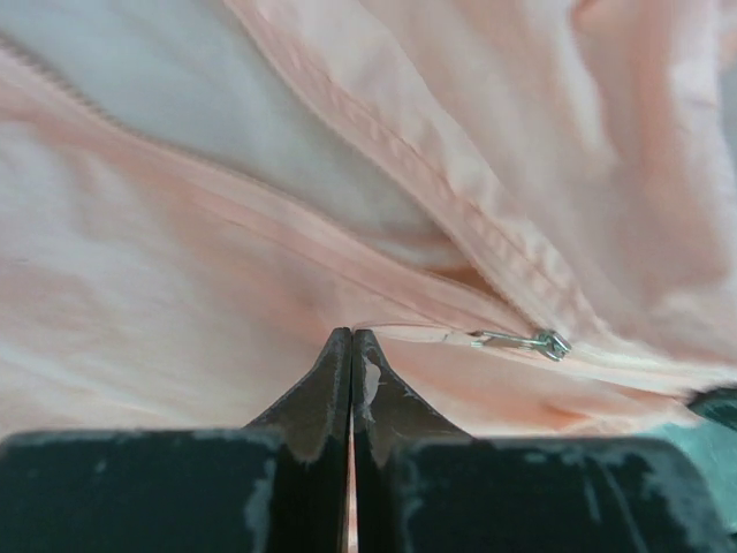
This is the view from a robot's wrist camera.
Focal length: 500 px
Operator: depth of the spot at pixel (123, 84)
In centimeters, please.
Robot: 14.8 cm
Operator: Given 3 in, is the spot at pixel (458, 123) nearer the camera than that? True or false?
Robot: false
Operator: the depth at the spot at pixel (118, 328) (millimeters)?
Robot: 169 mm
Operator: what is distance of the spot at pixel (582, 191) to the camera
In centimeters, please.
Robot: 17.7 cm
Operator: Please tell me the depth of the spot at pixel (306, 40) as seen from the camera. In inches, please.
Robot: 5.7 in
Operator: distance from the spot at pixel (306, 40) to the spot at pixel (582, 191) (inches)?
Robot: 4.2 in
